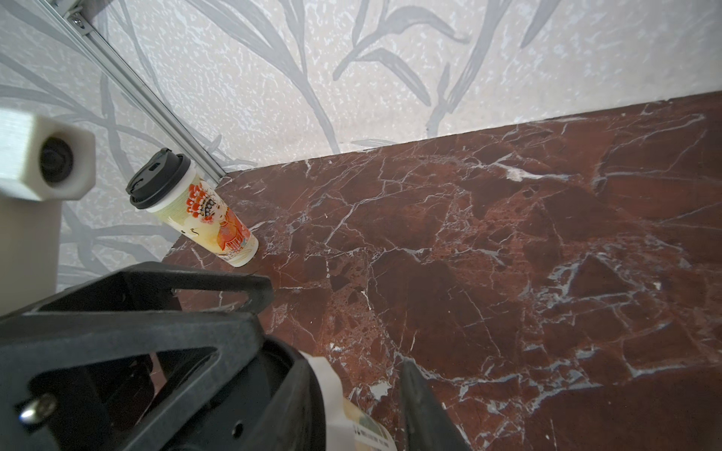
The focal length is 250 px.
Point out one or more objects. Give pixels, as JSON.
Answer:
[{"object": "cup wall", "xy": [336, 394]}]

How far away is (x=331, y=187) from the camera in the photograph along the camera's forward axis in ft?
1.558

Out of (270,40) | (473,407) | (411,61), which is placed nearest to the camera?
(473,407)

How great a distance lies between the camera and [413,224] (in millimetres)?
350

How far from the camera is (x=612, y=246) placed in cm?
24.2

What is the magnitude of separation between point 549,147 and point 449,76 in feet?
0.566

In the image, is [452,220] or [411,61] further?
[411,61]

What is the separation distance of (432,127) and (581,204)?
254 mm

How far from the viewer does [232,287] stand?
6.07 inches

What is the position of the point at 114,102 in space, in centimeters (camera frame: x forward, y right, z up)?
(54.7, -51.5, 25.2)

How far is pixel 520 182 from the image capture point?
0.322 metres

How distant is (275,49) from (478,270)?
1.496ft

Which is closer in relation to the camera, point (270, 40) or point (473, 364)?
point (473, 364)

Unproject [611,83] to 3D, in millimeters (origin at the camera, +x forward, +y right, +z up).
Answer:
(341, 349, 181)

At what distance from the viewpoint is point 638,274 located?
0.222 metres

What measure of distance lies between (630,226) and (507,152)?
0.159 m

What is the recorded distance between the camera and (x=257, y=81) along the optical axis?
492 millimetres

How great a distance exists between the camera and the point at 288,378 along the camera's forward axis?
83 mm
